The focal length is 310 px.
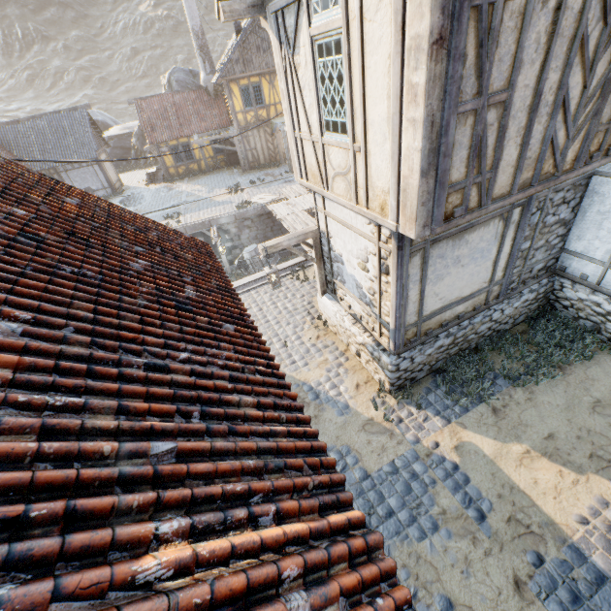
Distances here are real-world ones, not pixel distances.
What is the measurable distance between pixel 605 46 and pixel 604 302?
5288mm

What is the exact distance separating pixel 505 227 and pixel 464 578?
5.88 m

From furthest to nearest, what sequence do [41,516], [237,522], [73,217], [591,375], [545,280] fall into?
[545,280] → [591,375] → [73,217] → [237,522] → [41,516]

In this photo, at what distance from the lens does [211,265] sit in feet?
21.1

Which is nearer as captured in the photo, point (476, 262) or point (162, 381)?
point (162, 381)

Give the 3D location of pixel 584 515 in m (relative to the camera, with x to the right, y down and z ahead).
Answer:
(4.35, 3.28, 4.87)

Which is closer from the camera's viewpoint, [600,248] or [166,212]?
[600,248]

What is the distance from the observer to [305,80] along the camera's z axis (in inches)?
206

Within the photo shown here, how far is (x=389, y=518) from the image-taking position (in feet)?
17.1

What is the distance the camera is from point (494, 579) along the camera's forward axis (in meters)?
4.46

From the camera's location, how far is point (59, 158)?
22.5 meters

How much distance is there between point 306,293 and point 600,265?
7477 mm

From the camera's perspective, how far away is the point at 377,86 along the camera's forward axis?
386 centimetres

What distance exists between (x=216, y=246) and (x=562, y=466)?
1735cm

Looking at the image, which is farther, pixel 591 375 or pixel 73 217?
pixel 591 375

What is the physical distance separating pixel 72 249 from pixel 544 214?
329 inches

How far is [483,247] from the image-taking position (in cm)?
607

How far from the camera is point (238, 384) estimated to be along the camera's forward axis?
3.45 meters

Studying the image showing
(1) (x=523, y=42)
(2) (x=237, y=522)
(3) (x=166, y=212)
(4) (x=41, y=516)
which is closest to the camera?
(4) (x=41, y=516)

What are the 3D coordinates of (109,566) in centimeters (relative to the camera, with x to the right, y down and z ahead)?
(-97, 129, 152)

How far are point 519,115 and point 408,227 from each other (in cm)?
187

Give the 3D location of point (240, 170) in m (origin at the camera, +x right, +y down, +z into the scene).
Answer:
(-5.35, -11.01, 25.29)

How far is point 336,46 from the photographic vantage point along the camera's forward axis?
4.25 m
